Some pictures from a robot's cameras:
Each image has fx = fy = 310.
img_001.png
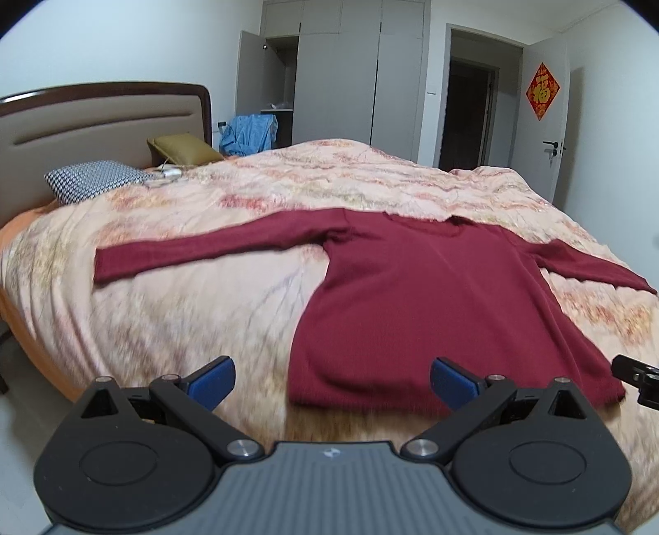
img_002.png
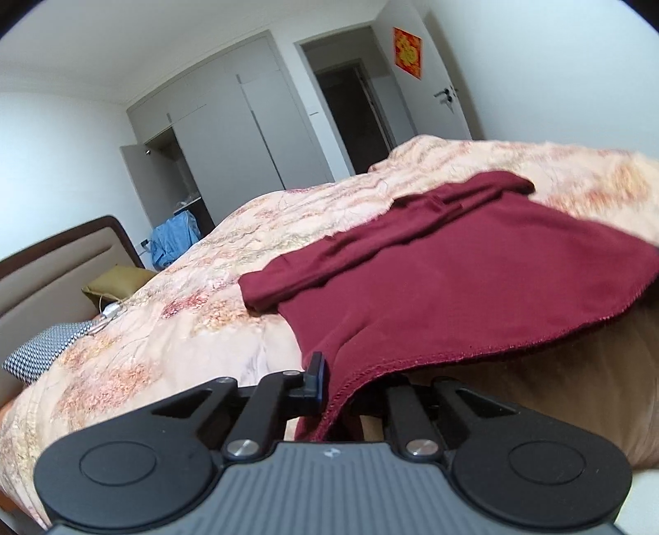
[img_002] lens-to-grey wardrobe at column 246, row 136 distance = 2610 millimetres
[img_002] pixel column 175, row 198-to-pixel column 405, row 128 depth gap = 798 millimetres
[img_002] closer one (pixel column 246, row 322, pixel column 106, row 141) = pixel column 246, row 322
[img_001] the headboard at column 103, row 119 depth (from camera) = 1036 millimetres
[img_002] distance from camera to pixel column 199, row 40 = 2157 millimetres
